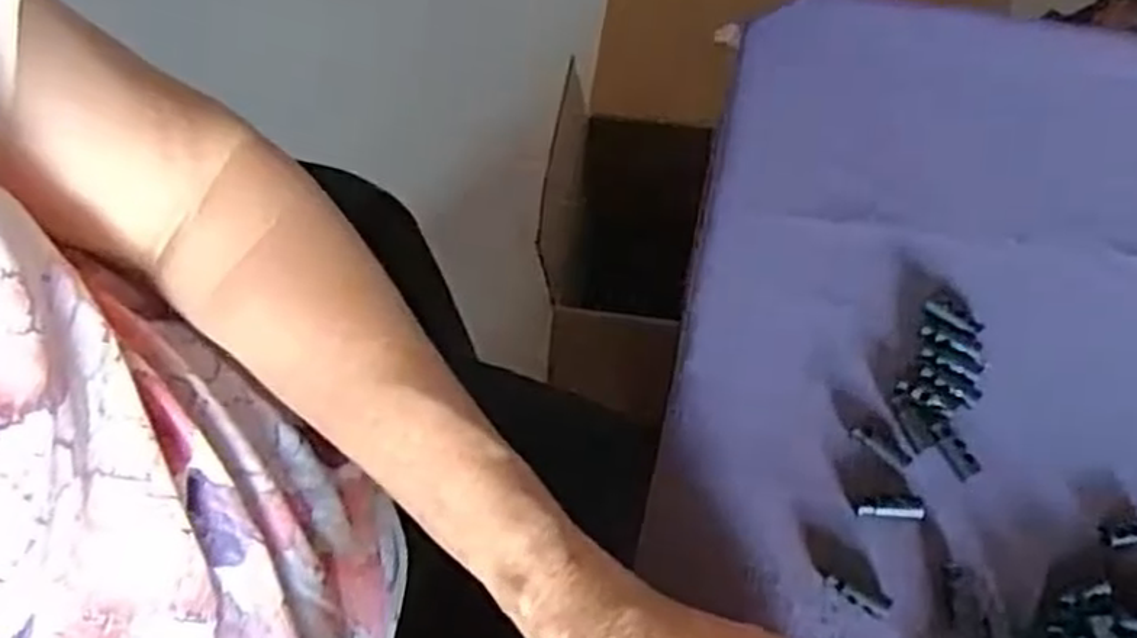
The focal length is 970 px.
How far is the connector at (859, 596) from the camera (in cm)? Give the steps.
Endpoints: (819, 572), (891, 604)
True size ≈ 2.9 cm
Size in the image = √((891 − 819)² + (604 − 572)²) = 79 px
Depth = focal length × true size / size in the image = 970 × 2.9 / 79 = 35.6 cm
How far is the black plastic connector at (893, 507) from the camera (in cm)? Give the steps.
Endpoints: (852, 503), (926, 508)
True size ≈ 2.8 cm
Size in the image = √((926 − 852)² + (508 − 503)²) = 74 px
Depth = focal length × true size / size in the image = 970 × 2.8 / 74 = 36.7 cm
